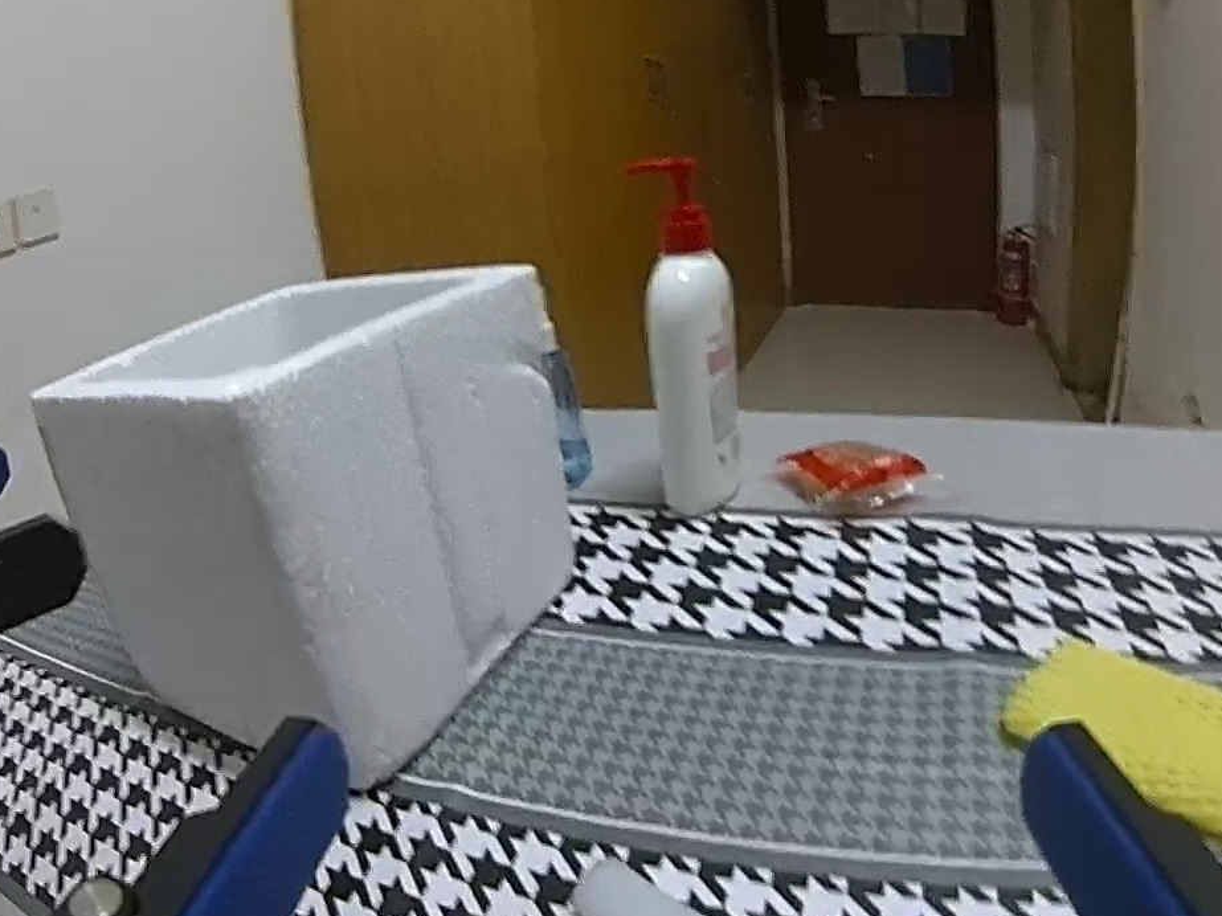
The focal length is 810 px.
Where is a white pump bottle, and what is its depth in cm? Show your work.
Location: (691, 387)
Edge pixels: (675, 157), (707, 510)
Span in pixels = √((707 - 675)² + (510 - 157)²) = 354 px
Actual span ≈ 19.9 cm
Depth = focal length × actual span / span in pixels = 810 × 19.9 / 354 = 45.5 cm
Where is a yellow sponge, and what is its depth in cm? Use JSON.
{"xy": [1152, 737], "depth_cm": 25.4}
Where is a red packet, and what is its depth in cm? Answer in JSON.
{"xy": [854, 473], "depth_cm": 45.3}
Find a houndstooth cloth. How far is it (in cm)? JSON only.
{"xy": [814, 718], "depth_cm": 31.1}
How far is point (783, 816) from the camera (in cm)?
26.6
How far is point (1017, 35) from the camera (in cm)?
309.1
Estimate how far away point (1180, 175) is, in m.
1.41
